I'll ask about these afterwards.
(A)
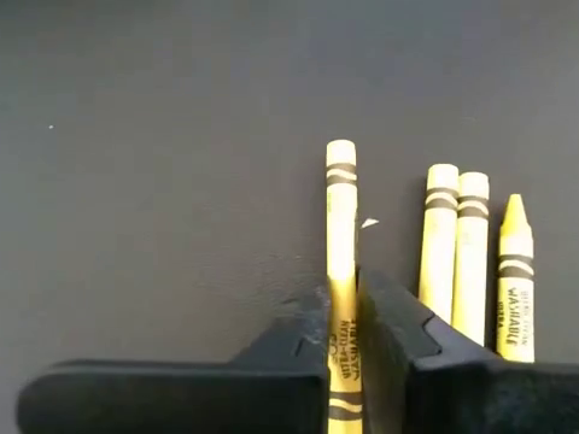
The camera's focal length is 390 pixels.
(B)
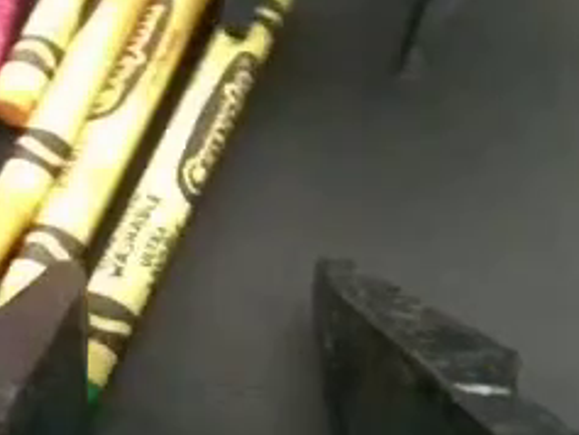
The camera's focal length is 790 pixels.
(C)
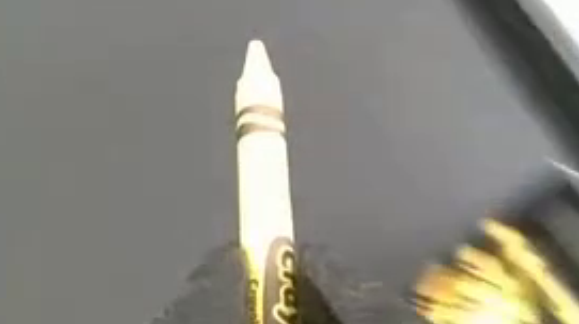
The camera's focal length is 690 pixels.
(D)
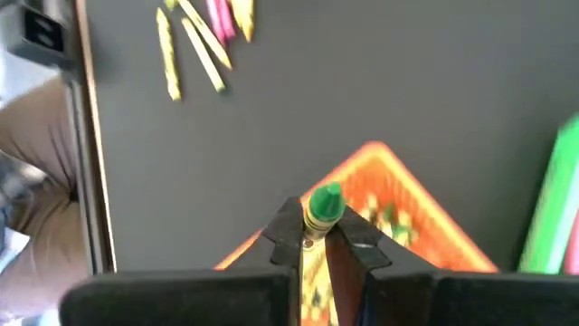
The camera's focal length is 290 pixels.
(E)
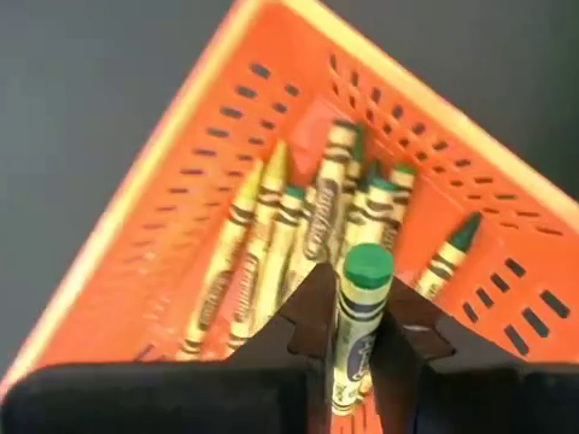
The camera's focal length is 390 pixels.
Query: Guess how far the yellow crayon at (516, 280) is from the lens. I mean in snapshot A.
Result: 91 mm
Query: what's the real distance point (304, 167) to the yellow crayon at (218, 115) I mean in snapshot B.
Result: 17 mm
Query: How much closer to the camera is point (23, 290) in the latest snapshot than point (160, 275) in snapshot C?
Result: 71 mm
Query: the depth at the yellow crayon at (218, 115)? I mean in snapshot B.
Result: 127 mm
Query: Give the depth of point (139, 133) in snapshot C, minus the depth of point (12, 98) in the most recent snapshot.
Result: 116 mm
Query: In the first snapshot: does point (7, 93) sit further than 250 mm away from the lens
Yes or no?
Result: No
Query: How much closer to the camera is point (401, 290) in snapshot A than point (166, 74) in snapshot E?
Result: 73 mm
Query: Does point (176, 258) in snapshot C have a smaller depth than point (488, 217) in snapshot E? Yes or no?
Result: No
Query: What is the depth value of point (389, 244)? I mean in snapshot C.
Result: 316 mm
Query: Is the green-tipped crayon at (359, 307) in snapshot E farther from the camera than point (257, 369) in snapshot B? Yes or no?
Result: No
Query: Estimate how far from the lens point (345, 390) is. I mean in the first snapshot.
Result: 92 mm
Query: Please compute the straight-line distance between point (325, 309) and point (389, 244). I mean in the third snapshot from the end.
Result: 236 mm
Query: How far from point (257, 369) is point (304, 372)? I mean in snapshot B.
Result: 7 mm
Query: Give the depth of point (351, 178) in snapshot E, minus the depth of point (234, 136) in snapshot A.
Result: 33 mm
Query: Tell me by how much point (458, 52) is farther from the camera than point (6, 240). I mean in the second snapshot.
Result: 31 mm
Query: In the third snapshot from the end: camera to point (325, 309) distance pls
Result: 84 mm
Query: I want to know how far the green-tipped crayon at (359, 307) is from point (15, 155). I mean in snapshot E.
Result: 182 mm
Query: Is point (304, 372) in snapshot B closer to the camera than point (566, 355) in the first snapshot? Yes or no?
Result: No
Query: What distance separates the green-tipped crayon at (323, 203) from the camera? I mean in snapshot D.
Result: 85 mm
